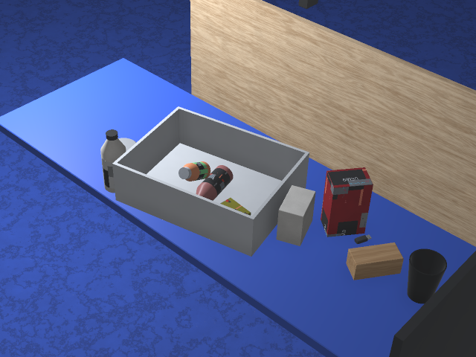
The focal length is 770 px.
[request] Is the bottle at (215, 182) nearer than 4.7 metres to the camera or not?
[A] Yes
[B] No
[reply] A
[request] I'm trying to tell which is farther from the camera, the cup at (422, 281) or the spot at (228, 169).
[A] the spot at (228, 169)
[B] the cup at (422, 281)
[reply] A
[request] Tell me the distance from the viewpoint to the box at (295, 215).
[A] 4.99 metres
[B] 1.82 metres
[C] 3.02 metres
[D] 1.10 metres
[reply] B
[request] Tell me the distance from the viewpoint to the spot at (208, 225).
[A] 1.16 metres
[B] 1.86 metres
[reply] B
